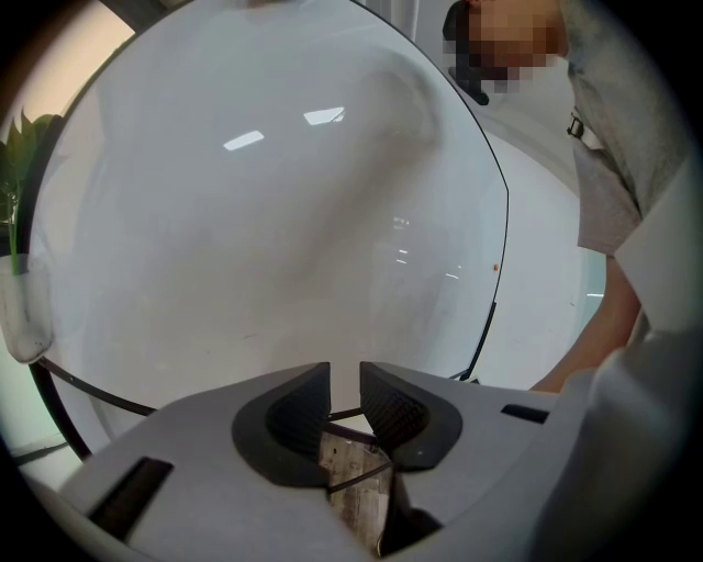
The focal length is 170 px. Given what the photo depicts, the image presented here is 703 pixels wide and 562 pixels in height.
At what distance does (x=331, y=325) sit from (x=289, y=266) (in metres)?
0.091

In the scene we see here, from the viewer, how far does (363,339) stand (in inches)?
9.40

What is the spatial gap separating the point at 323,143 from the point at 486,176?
574 millimetres

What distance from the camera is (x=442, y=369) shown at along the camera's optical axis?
1.427 ft

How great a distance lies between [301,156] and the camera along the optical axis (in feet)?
0.479

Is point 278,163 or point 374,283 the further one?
point 374,283

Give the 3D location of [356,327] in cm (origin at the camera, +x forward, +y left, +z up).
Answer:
(22.7, -0.7, -6.5)

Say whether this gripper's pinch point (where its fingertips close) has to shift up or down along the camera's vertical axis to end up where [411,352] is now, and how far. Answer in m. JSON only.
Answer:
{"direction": "down", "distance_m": 0.095}

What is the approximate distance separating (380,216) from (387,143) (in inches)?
4.45

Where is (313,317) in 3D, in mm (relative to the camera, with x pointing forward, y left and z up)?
(192, 45, -44)

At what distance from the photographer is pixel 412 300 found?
0.917ft

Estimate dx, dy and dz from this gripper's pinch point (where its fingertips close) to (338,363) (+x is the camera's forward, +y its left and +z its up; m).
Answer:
(0.115, 0.026, -0.067)

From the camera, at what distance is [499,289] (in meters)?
0.653

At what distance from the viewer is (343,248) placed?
0.193 metres

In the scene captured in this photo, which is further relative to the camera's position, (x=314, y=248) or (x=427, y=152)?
(x=427, y=152)

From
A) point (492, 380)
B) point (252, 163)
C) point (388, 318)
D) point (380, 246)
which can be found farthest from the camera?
point (492, 380)

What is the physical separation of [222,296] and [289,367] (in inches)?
4.55

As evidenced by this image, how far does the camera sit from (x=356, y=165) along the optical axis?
179mm

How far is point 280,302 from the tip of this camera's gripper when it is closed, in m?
0.106

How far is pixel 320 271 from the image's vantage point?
0.185m

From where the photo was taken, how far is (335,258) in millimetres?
191

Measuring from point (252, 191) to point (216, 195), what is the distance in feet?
0.109

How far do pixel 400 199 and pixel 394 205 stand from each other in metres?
0.016

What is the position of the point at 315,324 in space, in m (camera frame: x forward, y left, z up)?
(0.195, 0.043, -0.052)

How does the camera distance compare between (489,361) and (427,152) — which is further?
(489,361)

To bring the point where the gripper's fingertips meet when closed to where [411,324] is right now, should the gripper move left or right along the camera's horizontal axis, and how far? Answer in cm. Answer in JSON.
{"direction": "right", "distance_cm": 10.4}

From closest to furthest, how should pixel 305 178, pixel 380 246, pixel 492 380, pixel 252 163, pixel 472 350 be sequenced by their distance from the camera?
1. pixel 252 163
2. pixel 305 178
3. pixel 380 246
4. pixel 472 350
5. pixel 492 380
